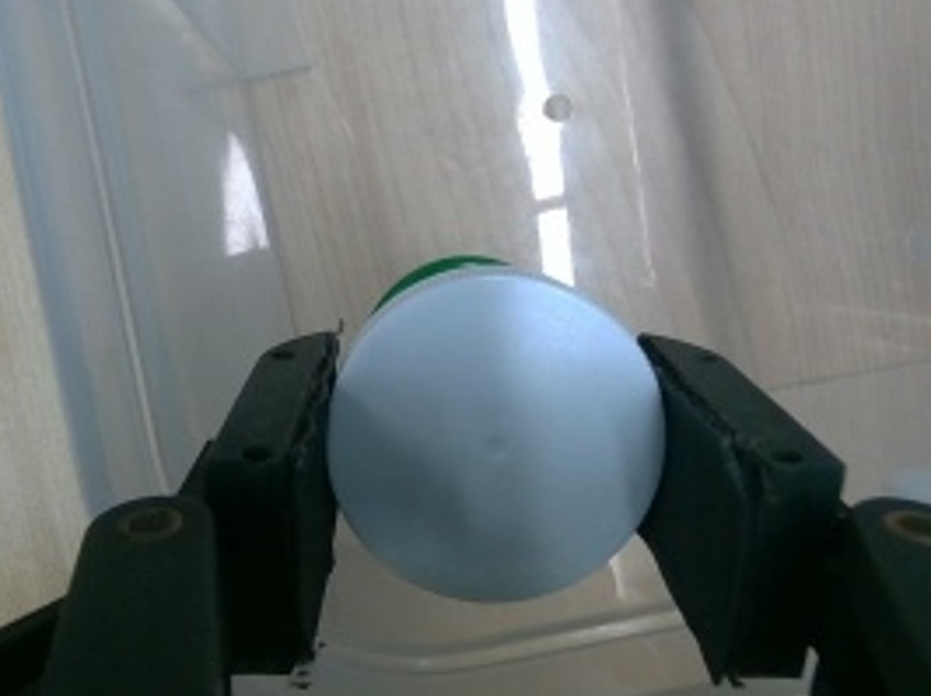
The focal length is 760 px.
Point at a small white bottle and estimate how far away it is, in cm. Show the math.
Pixel: (491, 452)
Edge pixels: (497, 267), (497, 603)
Size in the image = 603 − 267 = 336 px
True size ≈ 4.0 cm
Distance = focal length × true size ÷ size in the image = 760 × 4.0 ÷ 336 = 9.0 cm
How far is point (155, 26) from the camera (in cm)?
16.5
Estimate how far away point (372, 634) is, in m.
0.18
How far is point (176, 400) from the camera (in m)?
0.17
